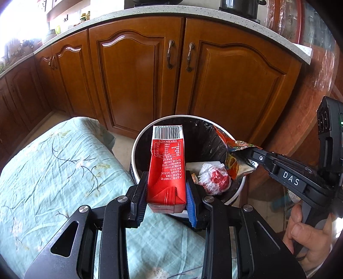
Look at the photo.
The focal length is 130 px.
Input: Not the pixel distance, the real one: how far is the surface at 185,106 from the red drink carton at 167,169?
[1] 18.5 inches
[2] 33.1 inches
Output: 1
Input: Not the pixel distance, the real one: how far is the wrapper at 233,156 from the white trash bin at 137,146?
[1] 4.0 inches
[2] 2.7 inches
[3] 1.9 inches
[4] 5.8 inches
Output: 4
Input: Not the pixel distance, the real one: how far is the surface at 83,168 from the pale green flowered cloth at 53,175?
[1] 3.0 inches
[2] 1.6 inches
[3] 0.8 inches
Output: 1
